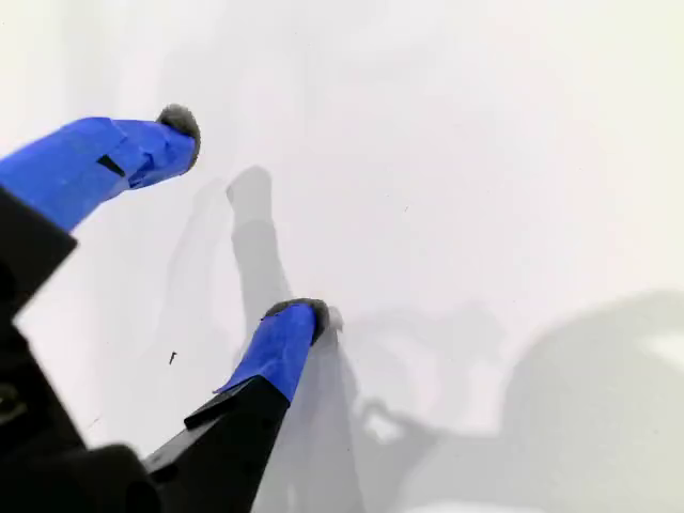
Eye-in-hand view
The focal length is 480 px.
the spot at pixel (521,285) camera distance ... 133 mm
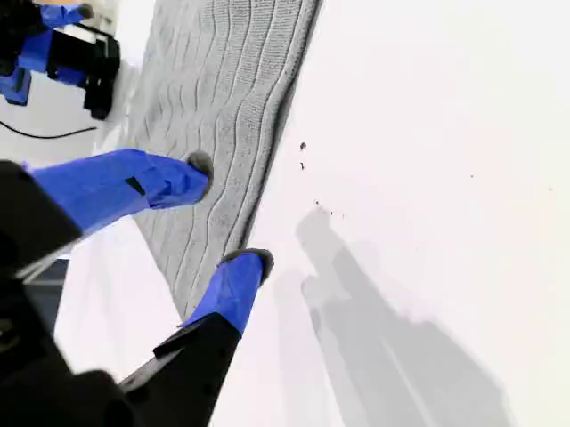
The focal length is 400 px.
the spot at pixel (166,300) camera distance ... 328 mm
